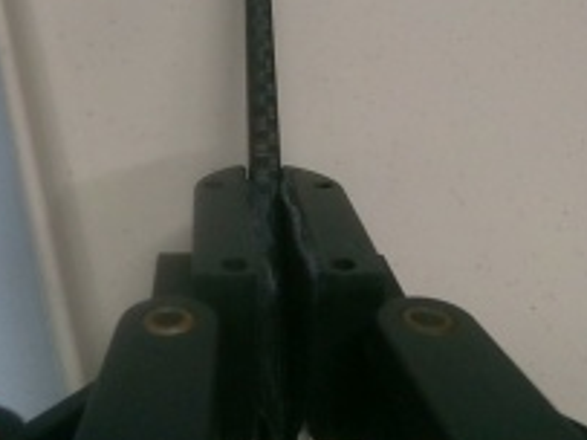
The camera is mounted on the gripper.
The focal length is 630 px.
Point (258, 39): less than 240mm from camera?
yep
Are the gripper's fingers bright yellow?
No, the gripper's fingers are black.
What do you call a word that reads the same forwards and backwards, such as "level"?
A word that reads the same in both directions is called a palindrome.
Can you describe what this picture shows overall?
A black two-fingered gripper reaches in from the bottom of the view, with its fingers close together around or right beside a thin, dark stick with a checkered, woven-looking pattern. Behind it is a plain, pale surface with a few faint specks. A bluish-grey area shows along the left edge.
